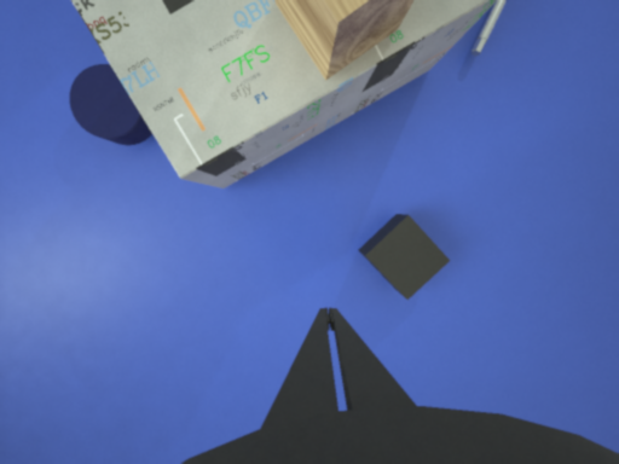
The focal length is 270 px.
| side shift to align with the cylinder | left 15.1 cm |
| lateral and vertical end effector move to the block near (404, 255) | right 6.0 cm, up 2.2 cm |
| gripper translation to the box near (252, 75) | left 3.9 cm, up 12.4 cm, back 0.6 cm |
